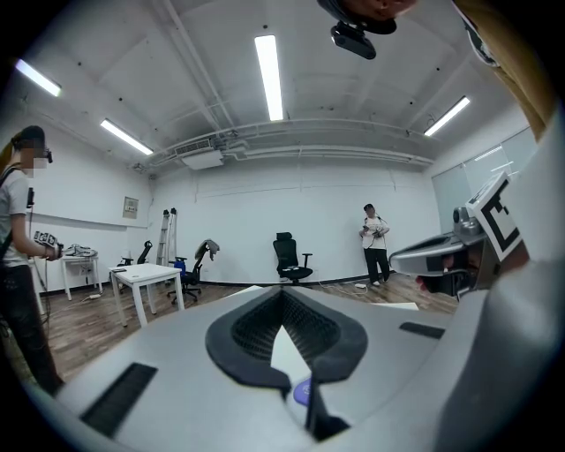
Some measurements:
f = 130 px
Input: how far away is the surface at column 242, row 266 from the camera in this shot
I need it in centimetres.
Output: 282.4 cm
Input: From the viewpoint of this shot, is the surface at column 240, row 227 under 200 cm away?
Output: No
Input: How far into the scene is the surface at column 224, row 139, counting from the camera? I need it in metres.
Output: 2.529 m
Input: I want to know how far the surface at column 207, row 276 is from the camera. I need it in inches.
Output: 111.7 in
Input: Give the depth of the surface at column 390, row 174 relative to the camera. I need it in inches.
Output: 114.2 in
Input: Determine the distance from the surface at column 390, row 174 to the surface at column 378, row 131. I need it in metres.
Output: 1.178 m
